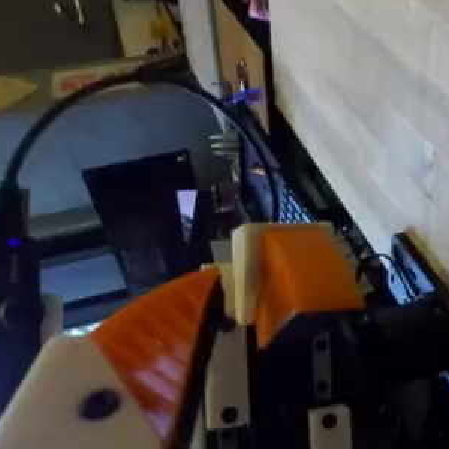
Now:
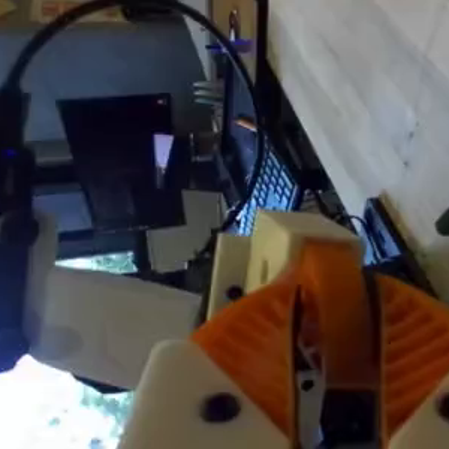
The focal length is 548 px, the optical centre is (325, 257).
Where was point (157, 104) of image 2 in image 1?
[177, 161]
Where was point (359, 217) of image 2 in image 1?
[387, 255]
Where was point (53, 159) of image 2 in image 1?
[83, 225]
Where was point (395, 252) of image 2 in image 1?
[429, 288]
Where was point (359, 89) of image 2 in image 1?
[371, 125]
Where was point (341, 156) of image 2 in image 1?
[361, 194]
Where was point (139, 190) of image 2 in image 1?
[168, 246]
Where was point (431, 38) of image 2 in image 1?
[438, 66]
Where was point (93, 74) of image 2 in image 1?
[114, 139]
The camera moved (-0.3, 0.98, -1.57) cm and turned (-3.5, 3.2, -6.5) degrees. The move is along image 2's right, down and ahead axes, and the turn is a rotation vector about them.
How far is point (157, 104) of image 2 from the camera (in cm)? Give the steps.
Same point in image 1: (177, 161)
Lens distortion: small
Corrected for the turn = (177, 161) rotated by (3.5, -3.2, 6.5) degrees = (156, 106)
Parallax in y = 106 − 104 = 2 px, too small to triangulate
Depth by eye ≈ 187.1 cm
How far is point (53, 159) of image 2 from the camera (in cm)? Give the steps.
Same point in image 1: (83, 225)
Lens distortion: small
Corrected for the turn = (83, 225) rotated by (3.5, -3.2, 6.5) degrees = (51, 160)
Parallax in x = 51 − 53 = -2 px, too small to triangulate
Depth by eye ≈ 291.8 cm
